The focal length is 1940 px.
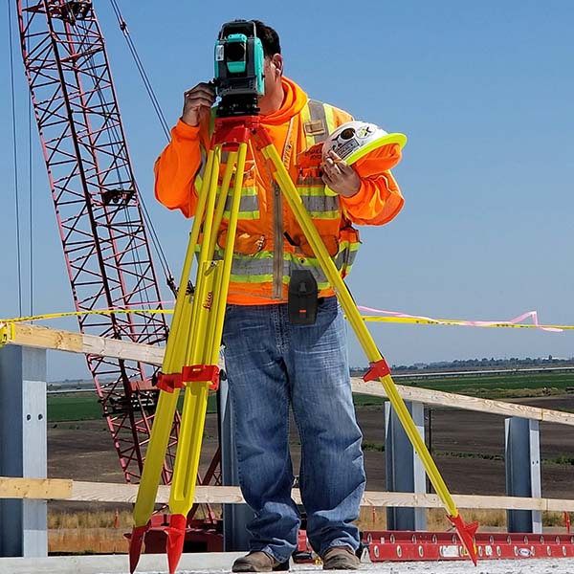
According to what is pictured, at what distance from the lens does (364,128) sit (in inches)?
235

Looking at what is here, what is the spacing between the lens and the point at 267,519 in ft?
20.8

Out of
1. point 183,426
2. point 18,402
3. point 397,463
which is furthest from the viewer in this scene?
point 397,463

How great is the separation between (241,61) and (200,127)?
526 millimetres

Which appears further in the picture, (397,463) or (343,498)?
(397,463)

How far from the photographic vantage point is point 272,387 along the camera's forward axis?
6412 mm

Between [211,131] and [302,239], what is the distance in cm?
46

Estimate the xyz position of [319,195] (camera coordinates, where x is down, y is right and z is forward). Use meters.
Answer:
(-0.29, 0.10, 6.19)

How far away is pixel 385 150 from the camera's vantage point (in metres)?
6.10

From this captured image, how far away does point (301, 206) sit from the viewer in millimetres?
5888

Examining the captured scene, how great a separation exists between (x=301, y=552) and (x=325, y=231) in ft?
7.76

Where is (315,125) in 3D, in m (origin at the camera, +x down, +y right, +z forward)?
(-0.53, 0.09, 6.36)

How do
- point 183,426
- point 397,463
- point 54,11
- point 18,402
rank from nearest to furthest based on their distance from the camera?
point 183,426, point 18,402, point 397,463, point 54,11

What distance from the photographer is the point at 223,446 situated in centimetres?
870

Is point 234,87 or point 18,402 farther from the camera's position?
point 18,402

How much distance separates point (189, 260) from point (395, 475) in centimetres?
489

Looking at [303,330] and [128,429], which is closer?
[303,330]

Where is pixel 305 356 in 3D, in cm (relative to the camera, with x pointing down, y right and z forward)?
(23, 6, 631)

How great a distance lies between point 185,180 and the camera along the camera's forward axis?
6.24m

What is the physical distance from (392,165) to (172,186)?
714mm

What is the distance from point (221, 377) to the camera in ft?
27.3

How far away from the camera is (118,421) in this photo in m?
54.2

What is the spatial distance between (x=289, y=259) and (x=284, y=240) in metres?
0.07
